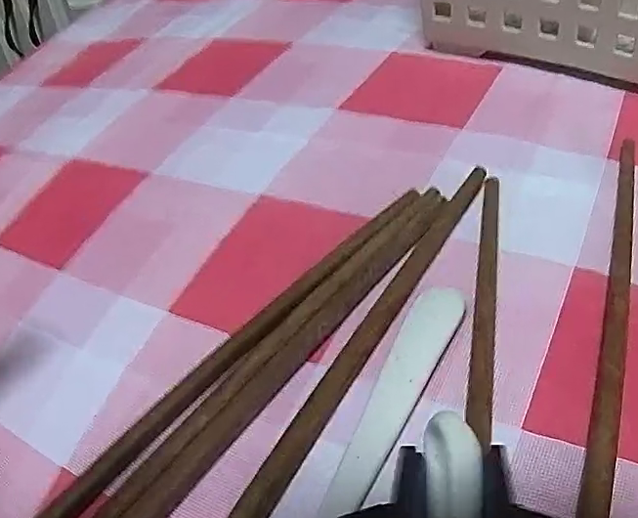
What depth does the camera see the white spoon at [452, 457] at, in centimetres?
12.3
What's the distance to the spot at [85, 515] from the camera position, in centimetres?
14.4
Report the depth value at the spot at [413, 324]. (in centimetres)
16.3
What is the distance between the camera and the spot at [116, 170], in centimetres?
25.3
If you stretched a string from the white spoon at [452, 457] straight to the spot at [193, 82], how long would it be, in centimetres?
23.9
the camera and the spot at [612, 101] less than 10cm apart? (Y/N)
N
